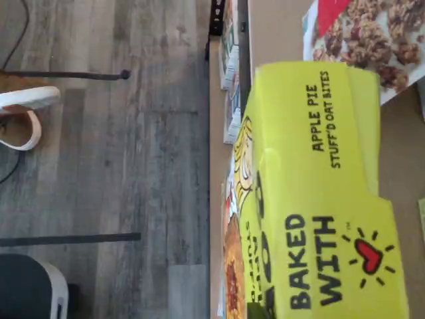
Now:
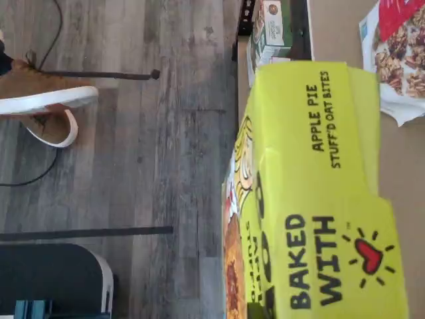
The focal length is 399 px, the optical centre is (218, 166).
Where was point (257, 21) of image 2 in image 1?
[226, 20]
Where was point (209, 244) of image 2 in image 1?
[178, 251]
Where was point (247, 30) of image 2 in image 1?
[218, 29]
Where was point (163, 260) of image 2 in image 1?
[129, 268]
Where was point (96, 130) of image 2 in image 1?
[62, 132]
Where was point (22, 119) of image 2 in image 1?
out of view
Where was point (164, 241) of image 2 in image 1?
[131, 248]
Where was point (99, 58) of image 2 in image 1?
[66, 57]
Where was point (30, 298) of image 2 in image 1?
out of view
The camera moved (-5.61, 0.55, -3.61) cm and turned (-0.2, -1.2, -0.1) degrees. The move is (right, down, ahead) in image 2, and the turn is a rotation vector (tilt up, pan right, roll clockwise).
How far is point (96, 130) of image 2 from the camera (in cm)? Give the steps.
In image 1: (62, 132)
Lens distortion: small
Corrected for the turn = (62, 132) rotated by (0.2, 1.2, 0.1) degrees = (72, 131)
Disparity in x = 72 - 96 = -24 px
Pixels from centre = 72 - 218 = -146 px
Depth = (focal length · move right - pixels from centre · move ahead) / disparity = (399 · (-5.61) - (-146) · (-3.61)) / (-24) = (-2238.39 - 527.06) / (-24) = -2765.45 / (-24) = 115.2 cm
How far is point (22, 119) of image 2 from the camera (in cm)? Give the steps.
In image 1: out of view, so can't triangulate
Depth by eye ≈ 106.8 cm
